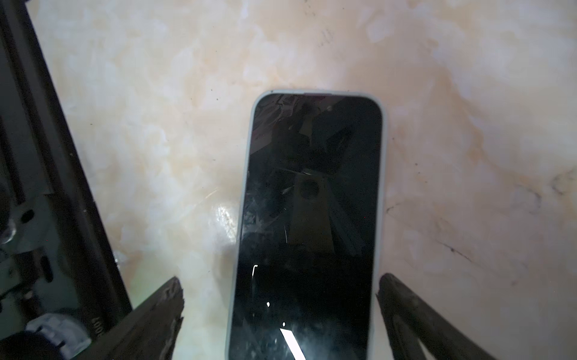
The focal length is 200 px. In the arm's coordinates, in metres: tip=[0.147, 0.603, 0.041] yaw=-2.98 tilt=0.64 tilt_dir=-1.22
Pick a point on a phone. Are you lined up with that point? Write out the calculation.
Phone: pixel (309, 202)
Spot straight below the gripper: (281, 274)
Gap right in the image ≈ 0.016 m
Gap up in the image ≈ 0.036 m
Image right, in the arm's axes = (cos(yaw), sin(yaw)) = (cos(-2.98), sin(-2.98)) = (-0.987, -0.161)
Image up, in the arm's axes = (-sin(yaw), cos(yaw)) = (0.161, -0.987)
Move = gap right × image right + gap up × image up = 0.016 × (-0.987, -0.161) + 0.036 × (0.161, -0.987) = (-0.010, -0.038) m
Target = tip + move = (0.147, 0.603) + (-0.010, -0.038) = (0.137, 0.565) m
Length of the move = √((-0.010)² + (-0.038)²) = 0.039 m
Lined up (within 0.02 m)? 0.039 ≥ 0.02, so no
